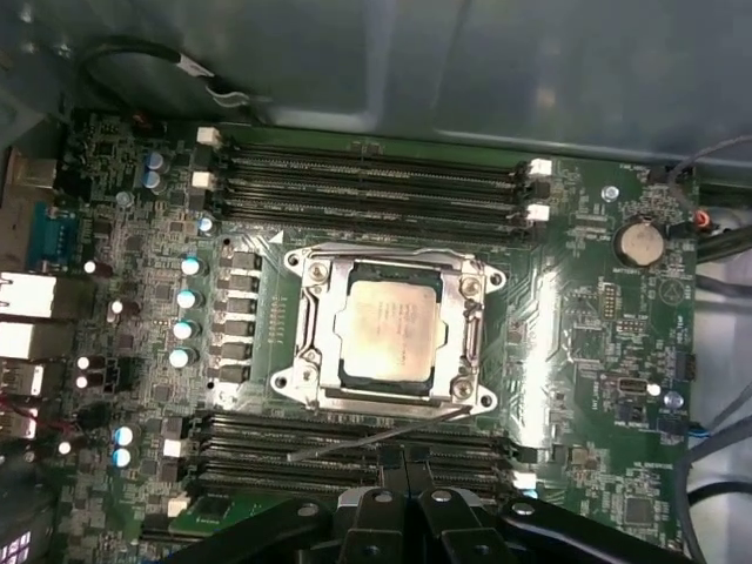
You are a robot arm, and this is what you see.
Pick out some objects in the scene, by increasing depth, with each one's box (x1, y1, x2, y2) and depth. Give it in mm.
black cable: [673, 416, 752, 564], 178 mm
cylindrical capacitor: [76, 355, 107, 371], 199 mm
cylindrical capacitor: [112, 448, 132, 469], 200 mm
cylindrical capacitor: [113, 425, 137, 446], 201 mm
cylindrical capacitor: [83, 260, 113, 278], 202 mm
cylindrical capacitor: [109, 298, 141, 316], 203 mm
cylindrical capacitor: [75, 371, 106, 390], 203 mm
cylindrical capacitor: [169, 348, 199, 369], 204 mm
cylindrical capacitor: [173, 320, 201, 340], 205 mm
cylindrical capacitor: [176, 289, 204, 309], 205 mm
metal CPU socket bracket: [270, 243, 506, 418], 207 mm
black cable: [666, 135, 752, 216], 207 mm
cylindrical capacitor: [181, 256, 207, 276], 207 mm
cylindrical capacitor: [197, 216, 217, 236], 208 mm
cylindrical capacitor: [142, 170, 166, 193], 210 mm
cylindrical capacitor: [145, 150, 169, 174], 210 mm
cylindrical capacitor: [115, 192, 135, 208], 215 mm
black RAM slot: [227, 170, 532, 204], 216 mm
green motherboard: [41, 113, 696, 564], 216 mm
black cable: [687, 481, 752, 506], 218 mm

